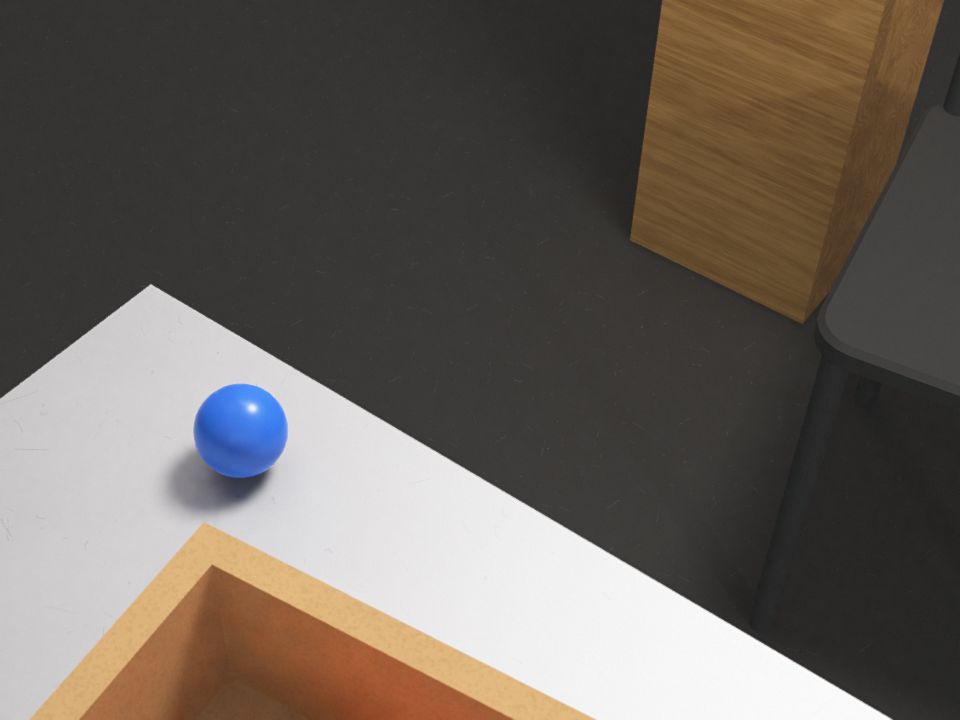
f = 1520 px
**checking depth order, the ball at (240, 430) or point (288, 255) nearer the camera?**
ball at (240, 430)

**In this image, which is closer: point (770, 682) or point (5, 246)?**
point (770, 682)

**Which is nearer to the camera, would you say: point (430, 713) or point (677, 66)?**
point (430, 713)

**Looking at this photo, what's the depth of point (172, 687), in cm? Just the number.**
53.8

